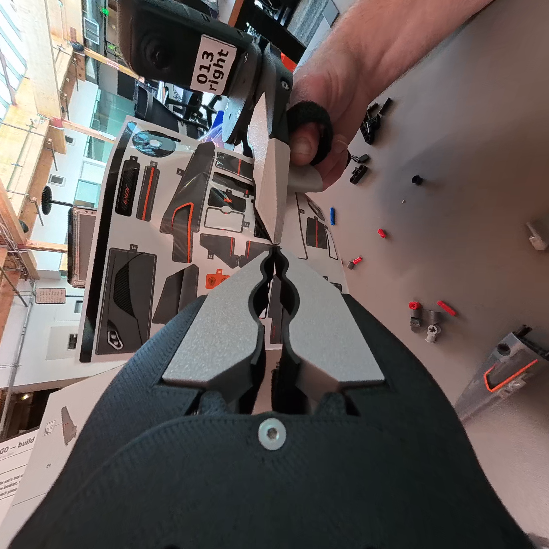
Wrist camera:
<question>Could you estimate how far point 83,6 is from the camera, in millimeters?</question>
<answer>4531 mm</answer>
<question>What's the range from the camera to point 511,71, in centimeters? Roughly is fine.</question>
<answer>18 cm</answer>
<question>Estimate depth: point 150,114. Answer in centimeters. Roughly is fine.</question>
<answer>187 cm</answer>
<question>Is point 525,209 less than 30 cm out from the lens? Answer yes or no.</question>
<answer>Yes</answer>
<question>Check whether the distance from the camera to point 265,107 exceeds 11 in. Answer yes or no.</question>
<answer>No</answer>
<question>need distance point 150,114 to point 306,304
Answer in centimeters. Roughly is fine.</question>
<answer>243 cm</answer>
